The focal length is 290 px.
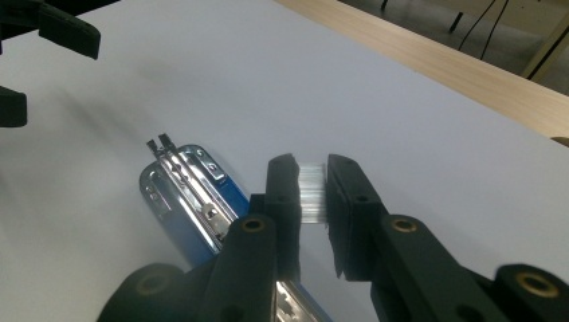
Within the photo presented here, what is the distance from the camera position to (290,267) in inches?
3.03

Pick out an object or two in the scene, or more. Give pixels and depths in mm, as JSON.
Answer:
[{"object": "open channel", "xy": [188, 188], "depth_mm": 196}]

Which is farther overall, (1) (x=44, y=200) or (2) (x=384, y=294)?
(1) (x=44, y=200)

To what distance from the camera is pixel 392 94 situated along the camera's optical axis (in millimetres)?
279

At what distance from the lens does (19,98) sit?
0.15 meters

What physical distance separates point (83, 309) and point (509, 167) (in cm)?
31.2

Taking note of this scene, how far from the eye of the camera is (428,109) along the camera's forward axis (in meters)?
0.27

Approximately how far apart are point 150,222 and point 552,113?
38.0 centimetres

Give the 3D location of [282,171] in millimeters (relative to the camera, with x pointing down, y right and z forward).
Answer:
(3, 0, 90)

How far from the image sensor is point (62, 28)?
8.35 inches

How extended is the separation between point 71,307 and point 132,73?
23.6cm

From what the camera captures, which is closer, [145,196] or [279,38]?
[145,196]

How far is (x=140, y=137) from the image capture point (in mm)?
258

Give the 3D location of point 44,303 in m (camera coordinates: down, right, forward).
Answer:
(0.088, -0.146, 0.178)

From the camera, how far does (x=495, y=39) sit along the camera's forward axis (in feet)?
4.93

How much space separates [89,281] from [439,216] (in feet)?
0.78

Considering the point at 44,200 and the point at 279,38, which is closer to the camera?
the point at 44,200

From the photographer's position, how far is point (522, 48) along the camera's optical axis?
4.741ft
